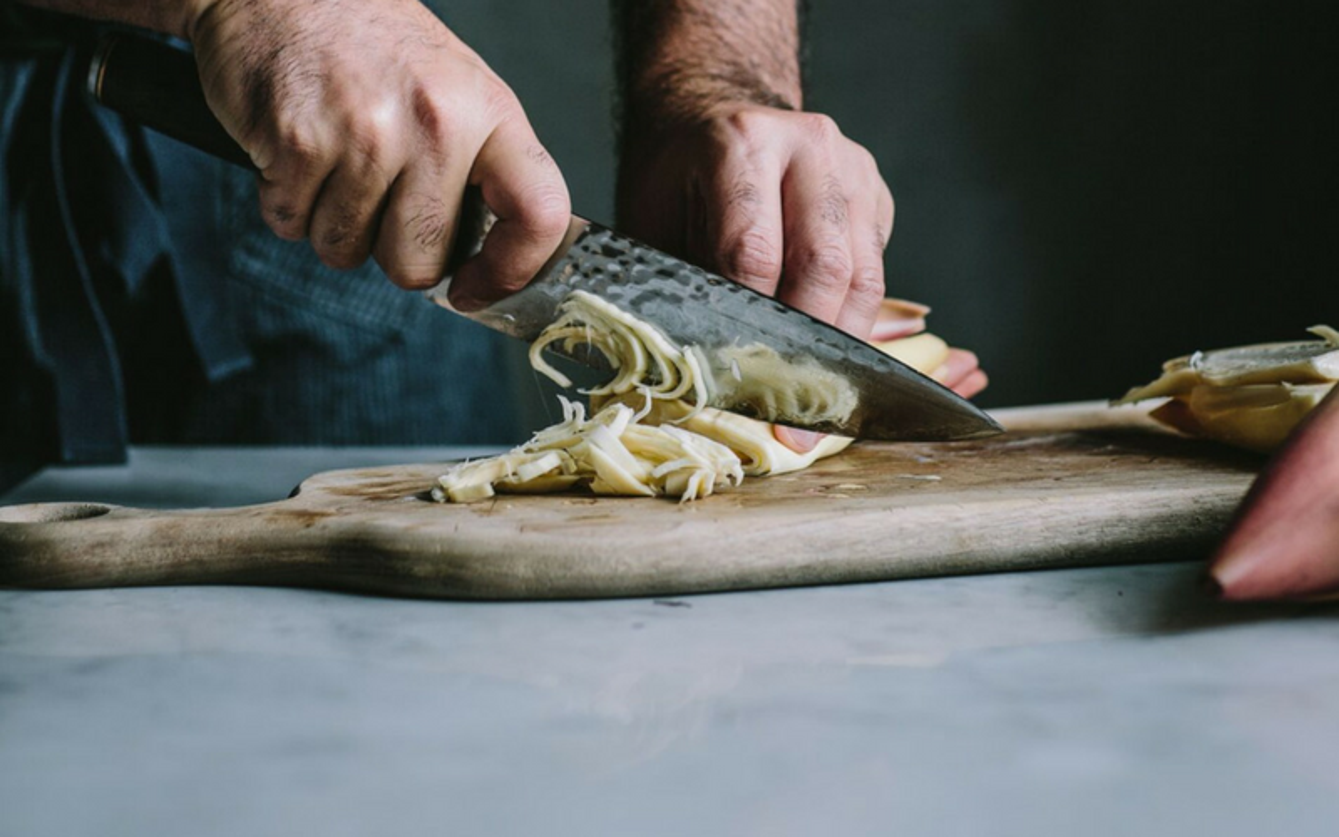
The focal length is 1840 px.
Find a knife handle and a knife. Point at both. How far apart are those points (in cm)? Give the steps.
Knife handle: pixel (193, 123), depth ≈ 56.6 cm
Knife: pixel (625, 275), depth ≈ 57.2 cm
Difference in the image plane ≈ 14.1 cm
Depth difference = 57.2 − 56.6 = 0.6 cm
Total distance = √(difference in the image plane² + depth difference²) = √(14.1² + 0.6²) = 14.1 cm
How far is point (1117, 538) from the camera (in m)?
0.528
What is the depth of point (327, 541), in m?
0.513
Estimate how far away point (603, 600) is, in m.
0.504
